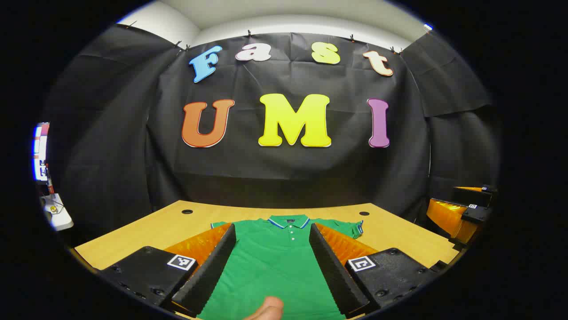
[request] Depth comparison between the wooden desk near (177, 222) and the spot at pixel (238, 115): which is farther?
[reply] That's the spot at pixel (238, 115).
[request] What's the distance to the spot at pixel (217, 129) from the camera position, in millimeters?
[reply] It's 625 mm away.
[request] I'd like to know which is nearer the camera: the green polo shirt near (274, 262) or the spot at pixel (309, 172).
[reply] The closer one is the green polo shirt near (274, 262).
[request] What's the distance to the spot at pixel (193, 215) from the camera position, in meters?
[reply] The camera is 0.484 m from the spot at pixel (193, 215).
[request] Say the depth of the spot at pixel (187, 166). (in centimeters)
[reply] Approximately 61.3 cm.
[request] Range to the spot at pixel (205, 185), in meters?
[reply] 0.622 m or so.
